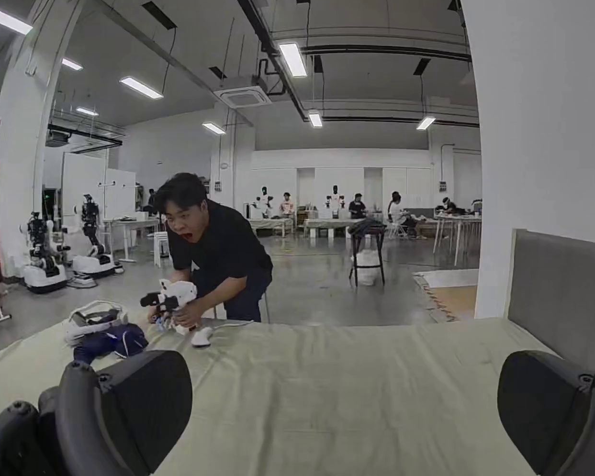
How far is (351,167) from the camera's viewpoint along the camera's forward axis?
303.48 inches

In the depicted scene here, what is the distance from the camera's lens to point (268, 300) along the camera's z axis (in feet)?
9.46

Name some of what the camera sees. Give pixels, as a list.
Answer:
- crumpled navy garment [111, 342]

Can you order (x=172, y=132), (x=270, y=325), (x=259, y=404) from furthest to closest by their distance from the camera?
(x=172, y=132)
(x=270, y=325)
(x=259, y=404)

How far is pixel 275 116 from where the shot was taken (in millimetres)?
8131

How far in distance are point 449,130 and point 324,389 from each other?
8692 mm

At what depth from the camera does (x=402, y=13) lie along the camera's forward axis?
428.6cm

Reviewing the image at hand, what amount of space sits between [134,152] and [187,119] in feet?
7.96

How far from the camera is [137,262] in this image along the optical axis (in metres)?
4.57

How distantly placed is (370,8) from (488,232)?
5827 mm

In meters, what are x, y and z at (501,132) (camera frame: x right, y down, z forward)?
(0.999, -0.529, 1.020)

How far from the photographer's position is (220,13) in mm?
4657

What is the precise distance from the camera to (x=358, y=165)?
301.63 inches

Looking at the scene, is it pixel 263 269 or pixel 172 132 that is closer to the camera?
pixel 263 269

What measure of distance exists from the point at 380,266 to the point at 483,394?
2.66 metres

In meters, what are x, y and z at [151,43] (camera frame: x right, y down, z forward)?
(-3.153, -3.791, 4.116)

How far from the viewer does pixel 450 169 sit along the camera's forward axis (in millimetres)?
7133

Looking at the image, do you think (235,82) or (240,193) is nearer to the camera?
(235,82)
